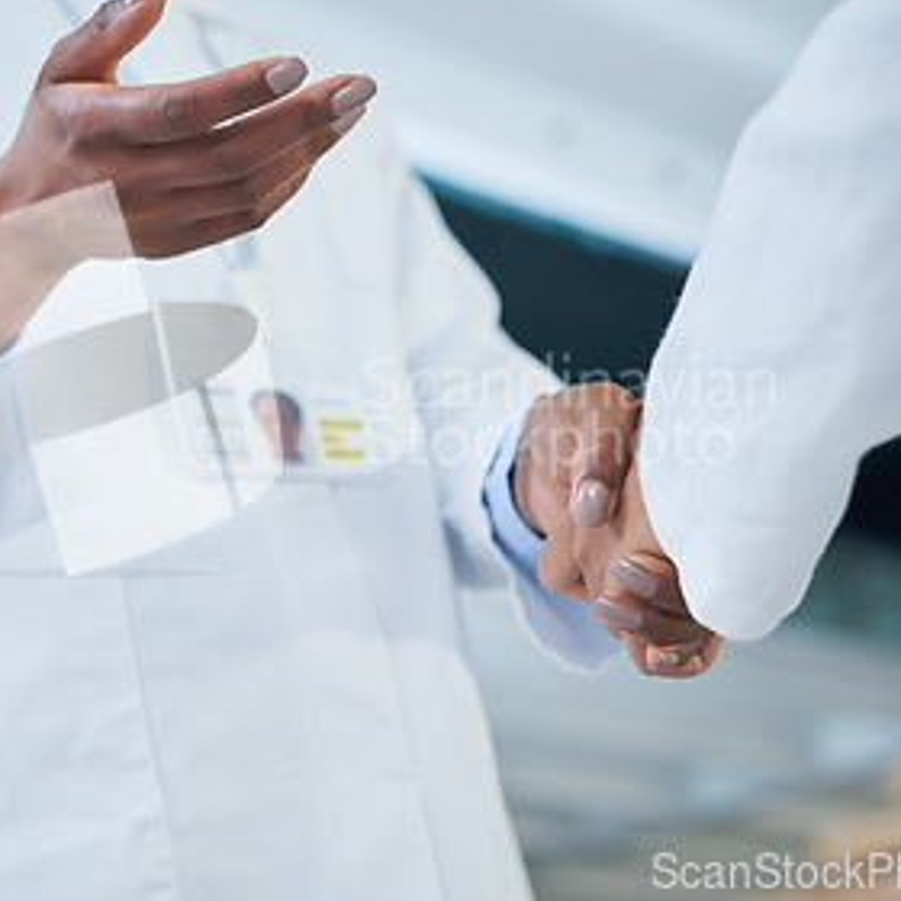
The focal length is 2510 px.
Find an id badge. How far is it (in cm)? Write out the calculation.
Pixel: (287, 429)
Edge pixels: (181, 429), (397, 442)
Size in the image = sqrt((397 - 181)^2 + (442 - 429)^2) = 216 px
Actual size: about 9.0 cm
Depth = focal length * actual size / size in the image = 2510 * 9.0 / 216 = 104.6 cm
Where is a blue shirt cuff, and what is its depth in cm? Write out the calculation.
Pixel: (529, 593)
Edge pixels: (493, 455), (584, 670)
Size in the image = sqrt((584 - 493)^2 + (670 - 455)^2) = 233 px
Actual size: about 10.8 cm
Depth = focal length * actual size / size in the image = 2510 * 10.8 / 233 = 116.3 cm
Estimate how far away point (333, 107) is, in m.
0.920
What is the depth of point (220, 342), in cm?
101.2
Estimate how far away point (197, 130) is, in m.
0.910
